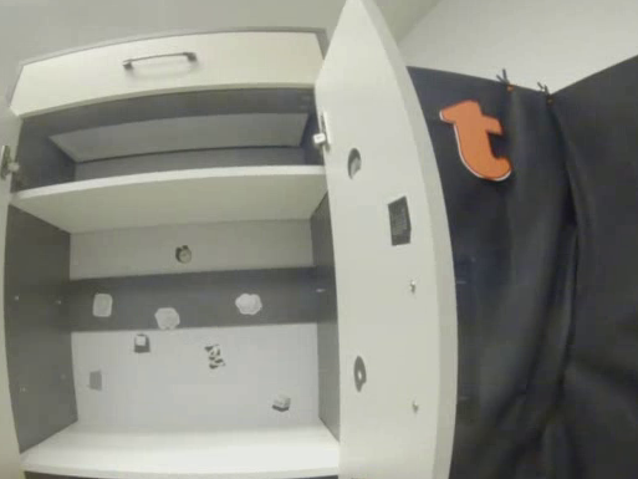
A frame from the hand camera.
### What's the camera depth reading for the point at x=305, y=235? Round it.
The camera is 81 centimeters from the point at x=305, y=235.

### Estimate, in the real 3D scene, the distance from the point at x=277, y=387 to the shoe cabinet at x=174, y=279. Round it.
roughly 32 centimeters

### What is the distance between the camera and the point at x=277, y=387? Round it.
73 centimeters.

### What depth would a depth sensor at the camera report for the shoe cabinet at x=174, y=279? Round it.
Estimated at 74 centimeters.

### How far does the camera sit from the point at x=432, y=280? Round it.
Depth: 27 centimeters.

